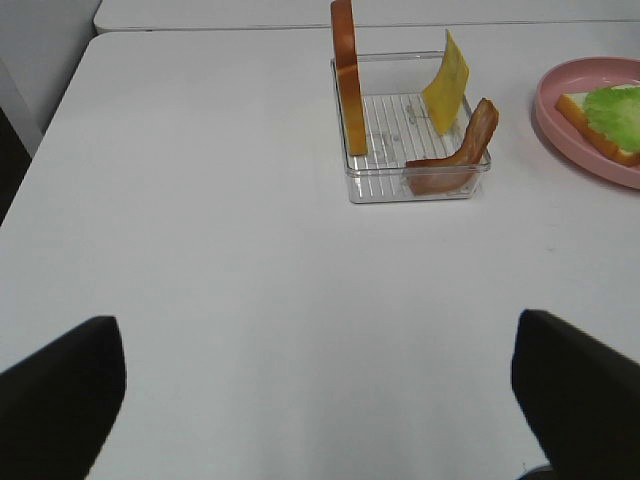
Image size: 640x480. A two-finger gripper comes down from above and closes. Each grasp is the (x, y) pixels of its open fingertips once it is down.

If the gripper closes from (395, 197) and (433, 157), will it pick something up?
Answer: No

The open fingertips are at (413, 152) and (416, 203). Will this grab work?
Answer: Yes

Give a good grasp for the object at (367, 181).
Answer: [[407, 156], [419, 198]]

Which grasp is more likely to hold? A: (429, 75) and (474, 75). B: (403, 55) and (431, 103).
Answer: A

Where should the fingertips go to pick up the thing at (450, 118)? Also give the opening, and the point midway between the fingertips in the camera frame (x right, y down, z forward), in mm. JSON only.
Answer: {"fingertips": [[432, 78], [472, 74]], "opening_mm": 44, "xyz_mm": [144, -152, 533]}

